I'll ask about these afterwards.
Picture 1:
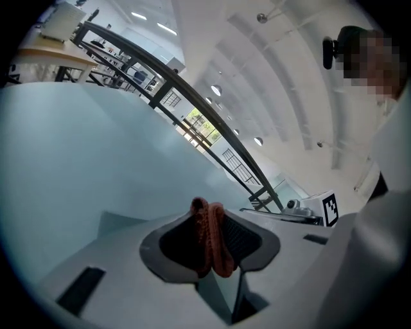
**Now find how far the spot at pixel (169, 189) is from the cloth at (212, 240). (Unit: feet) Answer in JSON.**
{"value_ft": 0.5}

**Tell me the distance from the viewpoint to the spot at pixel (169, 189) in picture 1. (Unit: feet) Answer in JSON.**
{"value_ft": 0.7}

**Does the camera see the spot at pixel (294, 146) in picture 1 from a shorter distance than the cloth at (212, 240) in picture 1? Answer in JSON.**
{"value": false}

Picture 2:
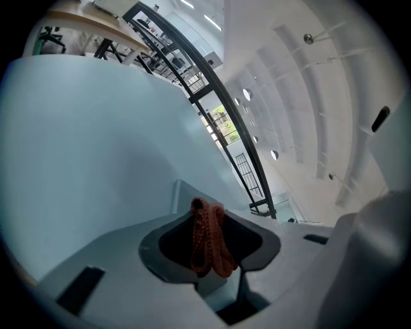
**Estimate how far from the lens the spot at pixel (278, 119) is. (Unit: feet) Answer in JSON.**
{"value_ft": 13.3}

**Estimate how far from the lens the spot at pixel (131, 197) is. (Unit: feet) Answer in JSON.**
{"value_ft": 0.3}

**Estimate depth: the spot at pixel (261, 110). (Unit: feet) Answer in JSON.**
{"value_ft": 16.1}

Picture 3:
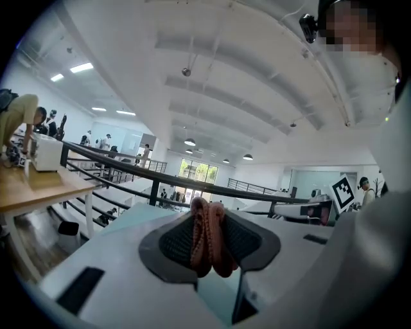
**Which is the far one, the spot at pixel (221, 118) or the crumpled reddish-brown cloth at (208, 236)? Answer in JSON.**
{"value": "spot at pixel (221, 118)"}

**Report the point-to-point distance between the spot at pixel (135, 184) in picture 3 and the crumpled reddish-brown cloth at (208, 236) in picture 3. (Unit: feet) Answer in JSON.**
{"value_ft": 13.1}

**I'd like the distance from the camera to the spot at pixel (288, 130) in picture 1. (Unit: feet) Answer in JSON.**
{"value_ft": 11.9}

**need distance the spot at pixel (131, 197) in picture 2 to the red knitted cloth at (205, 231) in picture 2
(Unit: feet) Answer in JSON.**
{"value_ft": 0.3}

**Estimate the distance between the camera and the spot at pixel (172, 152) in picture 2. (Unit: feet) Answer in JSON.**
{"value_ft": 0.7}

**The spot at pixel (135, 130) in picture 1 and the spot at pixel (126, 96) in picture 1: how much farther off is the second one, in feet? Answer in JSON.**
{"value_ft": 0.3}

